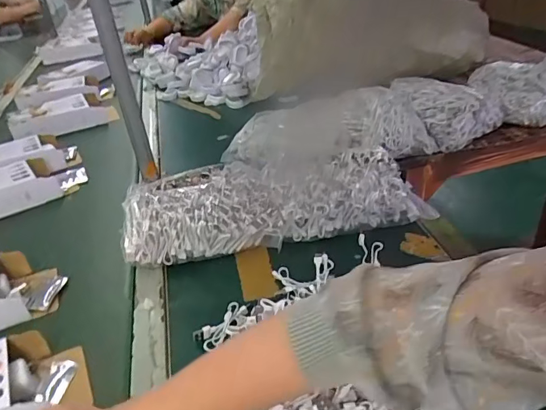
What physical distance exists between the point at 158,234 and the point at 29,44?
2.085 meters

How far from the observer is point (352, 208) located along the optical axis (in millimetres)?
638

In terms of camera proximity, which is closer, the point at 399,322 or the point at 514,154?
the point at 399,322

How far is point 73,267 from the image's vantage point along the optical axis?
951mm

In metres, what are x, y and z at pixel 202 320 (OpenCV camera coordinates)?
(-0.092, 0.152, 0.582)

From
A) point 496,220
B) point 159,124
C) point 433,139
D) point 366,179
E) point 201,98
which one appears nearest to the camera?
point 366,179

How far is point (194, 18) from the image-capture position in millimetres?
2000

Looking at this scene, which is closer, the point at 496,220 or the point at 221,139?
the point at 221,139

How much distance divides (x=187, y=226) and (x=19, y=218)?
0.440 m

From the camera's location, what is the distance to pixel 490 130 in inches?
36.15

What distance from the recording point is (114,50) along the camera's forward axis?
28.99 inches

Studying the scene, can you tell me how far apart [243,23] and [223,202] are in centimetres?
106.8

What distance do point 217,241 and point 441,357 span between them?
0.401 metres

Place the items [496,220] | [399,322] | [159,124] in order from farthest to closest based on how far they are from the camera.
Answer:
[496,220]
[159,124]
[399,322]

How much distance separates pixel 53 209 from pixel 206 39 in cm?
90.1

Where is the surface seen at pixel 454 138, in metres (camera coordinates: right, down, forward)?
(0.354, -0.130, 0.865)

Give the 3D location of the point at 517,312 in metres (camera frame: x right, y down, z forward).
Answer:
(0.131, 0.057, 0.237)

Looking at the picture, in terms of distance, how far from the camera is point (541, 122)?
3.047ft

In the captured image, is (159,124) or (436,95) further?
(159,124)

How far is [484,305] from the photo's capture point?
0.253 m

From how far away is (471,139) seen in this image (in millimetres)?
888

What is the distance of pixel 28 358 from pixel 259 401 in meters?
0.343

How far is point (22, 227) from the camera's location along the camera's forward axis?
0.864m
